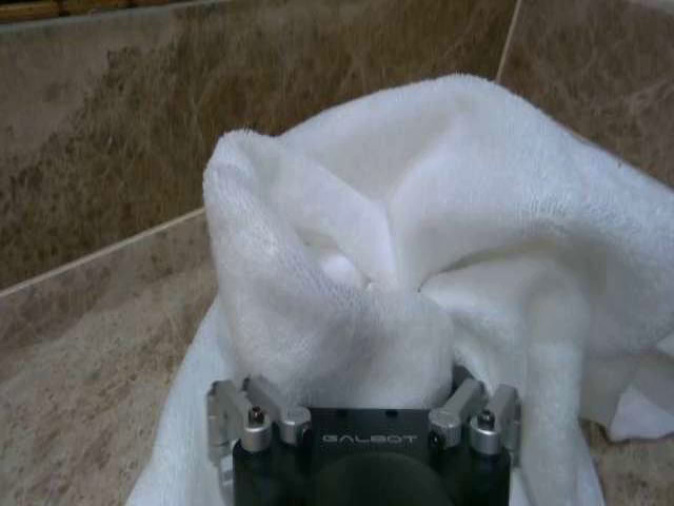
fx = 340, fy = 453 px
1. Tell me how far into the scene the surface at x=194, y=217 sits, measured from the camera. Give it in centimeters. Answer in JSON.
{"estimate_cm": 27.4}
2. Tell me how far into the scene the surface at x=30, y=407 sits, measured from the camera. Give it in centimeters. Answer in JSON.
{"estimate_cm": 18.2}
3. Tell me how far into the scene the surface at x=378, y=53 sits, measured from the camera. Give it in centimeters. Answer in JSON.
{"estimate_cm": 32.2}
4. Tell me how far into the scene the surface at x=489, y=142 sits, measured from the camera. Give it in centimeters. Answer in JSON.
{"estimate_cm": 16.5}
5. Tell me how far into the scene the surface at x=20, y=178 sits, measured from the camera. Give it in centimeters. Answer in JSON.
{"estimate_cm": 20.1}
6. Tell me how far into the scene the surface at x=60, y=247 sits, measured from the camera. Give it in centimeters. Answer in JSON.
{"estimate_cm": 23.0}
